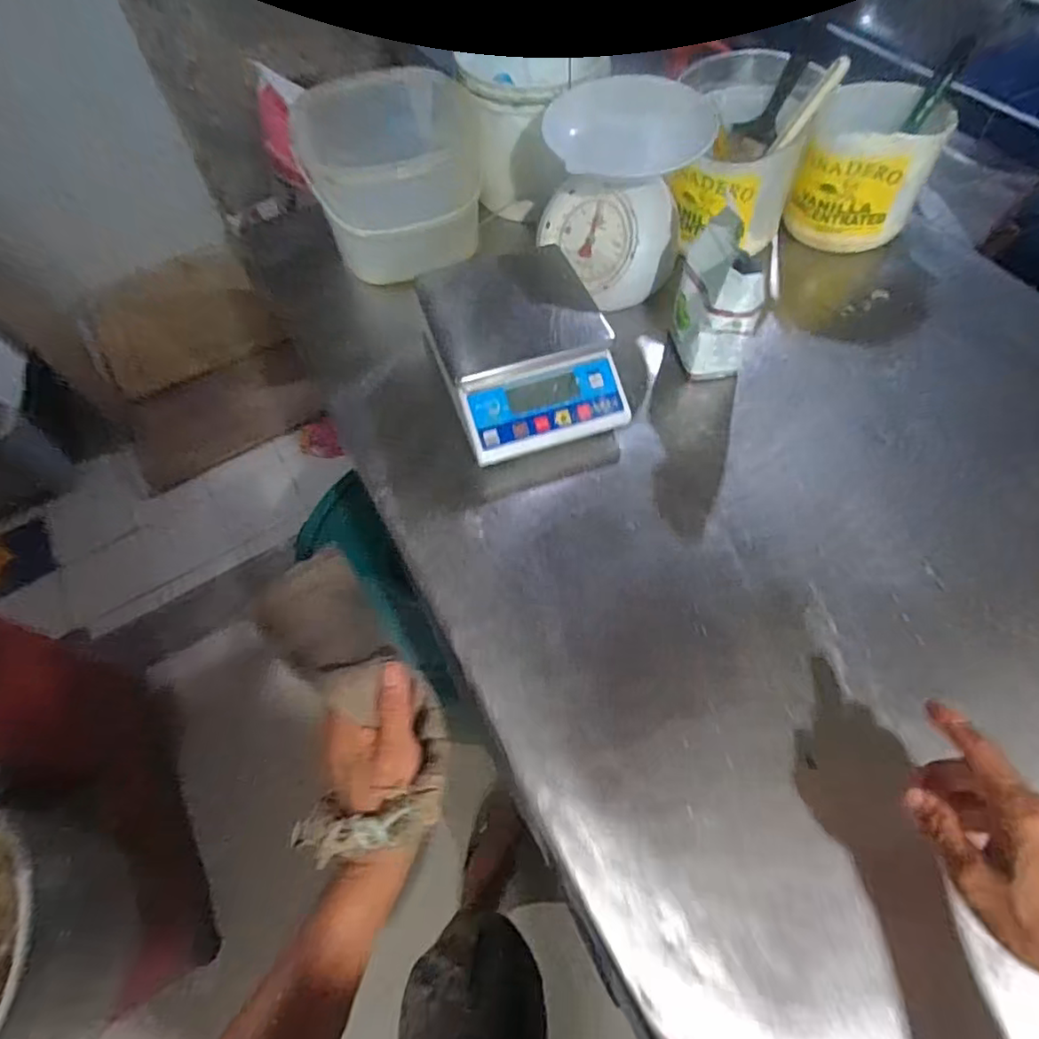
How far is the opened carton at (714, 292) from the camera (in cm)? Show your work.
Edge pixels: (731, 206), (691, 379)
Physical size: about 19.5 cm
Apparent size = sqrt((731 - 691)^2 + (379 - 206)^2) = 178 px
Focal length: about 600 px
Depth = focal length * physical size / apparent size = 600 * 19.5 / 178 = 65.7 cm
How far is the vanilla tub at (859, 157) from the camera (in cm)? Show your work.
Edge pixels: (905, 82), (816, 250)
Physical size: about 24.5 cm
Apparent size = sqrt((905 - 816)^2 + (250 - 82)^2) = 190 px
Depth = focal length * physical size / apparent size = 600 * 24.5 / 190 = 77.4 cm
